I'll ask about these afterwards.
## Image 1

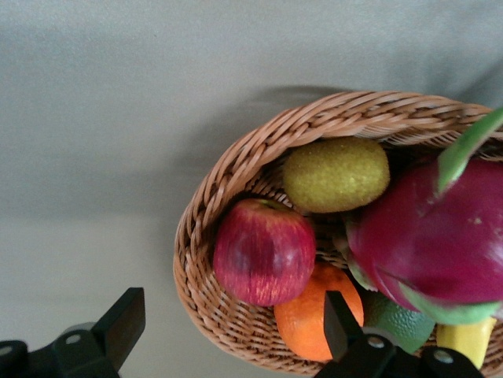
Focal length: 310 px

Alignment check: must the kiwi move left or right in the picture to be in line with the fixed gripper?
left
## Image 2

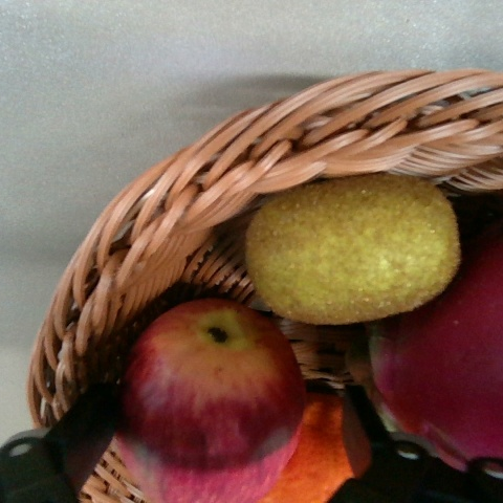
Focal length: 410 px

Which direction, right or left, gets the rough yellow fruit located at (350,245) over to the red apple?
left
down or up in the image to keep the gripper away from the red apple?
down
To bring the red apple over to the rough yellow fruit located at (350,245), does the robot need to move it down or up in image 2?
up
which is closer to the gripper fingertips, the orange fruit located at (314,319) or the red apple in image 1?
red apple
